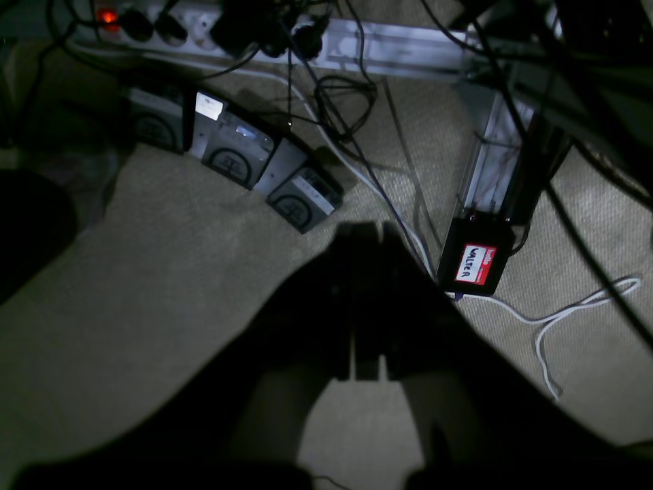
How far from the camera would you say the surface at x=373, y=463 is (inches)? 40.9 in
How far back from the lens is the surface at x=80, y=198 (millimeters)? 639 mm
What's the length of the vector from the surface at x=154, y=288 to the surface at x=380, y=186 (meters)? 0.534 m
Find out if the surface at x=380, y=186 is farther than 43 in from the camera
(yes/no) no
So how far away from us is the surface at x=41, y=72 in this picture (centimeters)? 59.1 cm
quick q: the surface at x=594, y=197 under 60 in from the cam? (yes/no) yes
